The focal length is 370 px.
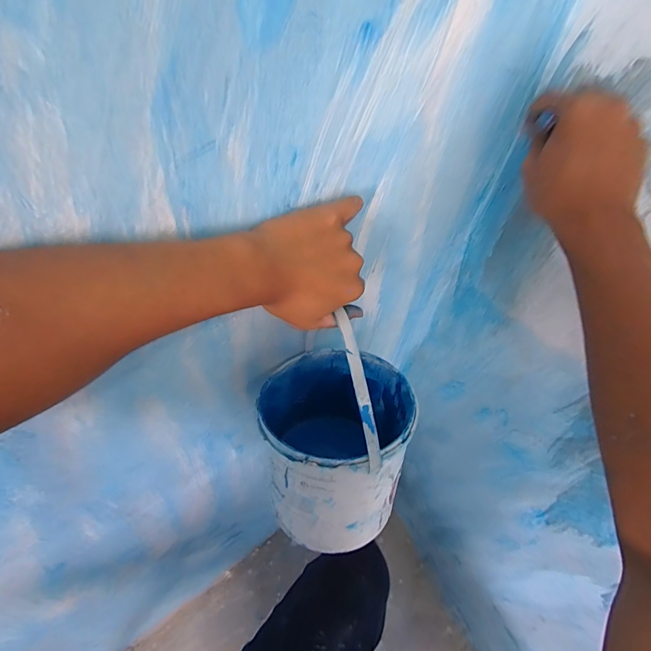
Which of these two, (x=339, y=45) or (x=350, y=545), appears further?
(x=350, y=545)

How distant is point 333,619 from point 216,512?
0.856 feet

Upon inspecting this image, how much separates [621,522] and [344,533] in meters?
0.287

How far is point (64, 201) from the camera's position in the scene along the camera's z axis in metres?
0.210

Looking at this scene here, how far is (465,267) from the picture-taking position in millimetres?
593

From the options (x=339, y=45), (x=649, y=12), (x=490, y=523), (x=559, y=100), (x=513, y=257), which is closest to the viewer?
(x=339, y=45)

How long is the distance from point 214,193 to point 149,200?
46 millimetres

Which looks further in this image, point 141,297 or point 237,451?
point 237,451

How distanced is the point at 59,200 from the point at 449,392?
0.661m

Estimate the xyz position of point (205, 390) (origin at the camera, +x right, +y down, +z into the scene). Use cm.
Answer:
(-13.2, 7.2, 40.9)

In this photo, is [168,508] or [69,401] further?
[168,508]

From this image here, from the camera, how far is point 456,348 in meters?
0.664

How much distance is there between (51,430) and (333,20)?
0.373 m

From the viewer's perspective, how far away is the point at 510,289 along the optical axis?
0.531 metres

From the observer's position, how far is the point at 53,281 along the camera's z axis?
0.197 metres

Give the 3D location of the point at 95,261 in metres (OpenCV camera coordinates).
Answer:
(-0.135, -0.038, 0.219)

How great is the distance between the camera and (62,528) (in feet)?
1.296

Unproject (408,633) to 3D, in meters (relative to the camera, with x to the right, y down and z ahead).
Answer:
(0.196, 0.727, 0.878)

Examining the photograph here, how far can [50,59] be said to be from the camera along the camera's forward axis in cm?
17.1

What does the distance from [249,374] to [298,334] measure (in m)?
0.076

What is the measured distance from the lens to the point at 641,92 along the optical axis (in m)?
0.350

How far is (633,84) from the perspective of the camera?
1.158 ft

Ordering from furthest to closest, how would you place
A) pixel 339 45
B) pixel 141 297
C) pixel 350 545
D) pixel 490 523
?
pixel 490 523, pixel 350 545, pixel 339 45, pixel 141 297
